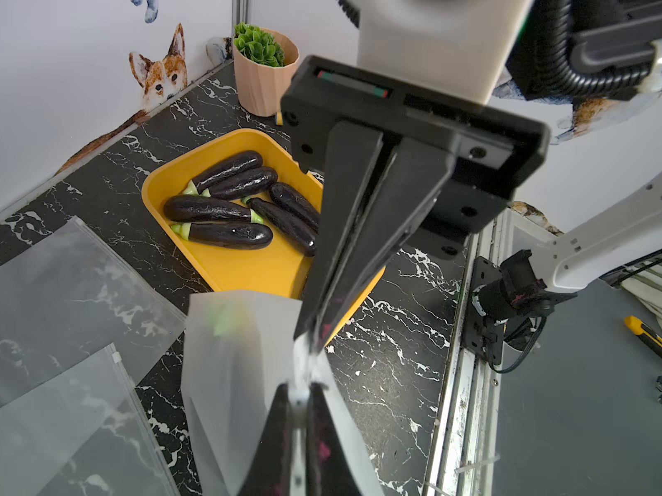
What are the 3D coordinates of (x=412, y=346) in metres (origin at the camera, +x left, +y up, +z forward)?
(-0.131, -0.153, 0.483)

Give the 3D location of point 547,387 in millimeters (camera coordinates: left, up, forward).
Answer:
(-370, -225, 533)

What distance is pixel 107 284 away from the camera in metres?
0.365

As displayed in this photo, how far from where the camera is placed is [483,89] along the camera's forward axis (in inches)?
4.19

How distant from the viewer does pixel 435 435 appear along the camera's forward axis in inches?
17.09

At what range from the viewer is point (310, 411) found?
8.2 cm

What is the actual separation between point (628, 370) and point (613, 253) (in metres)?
0.406

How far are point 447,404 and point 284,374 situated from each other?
46.3 cm

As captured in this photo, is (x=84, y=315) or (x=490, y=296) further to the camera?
(x=490, y=296)

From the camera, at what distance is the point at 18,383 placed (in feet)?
0.950

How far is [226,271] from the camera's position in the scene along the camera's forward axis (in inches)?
16.77

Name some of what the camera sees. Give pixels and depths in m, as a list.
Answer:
- yellow tray [255, 266]: 0.446 m

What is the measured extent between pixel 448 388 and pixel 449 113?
0.464 m

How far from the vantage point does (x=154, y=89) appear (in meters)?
0.529

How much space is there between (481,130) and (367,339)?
1.299 ft

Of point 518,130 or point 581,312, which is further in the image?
point 581,312

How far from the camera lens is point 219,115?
1.889ft

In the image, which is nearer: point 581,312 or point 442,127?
point 442,127
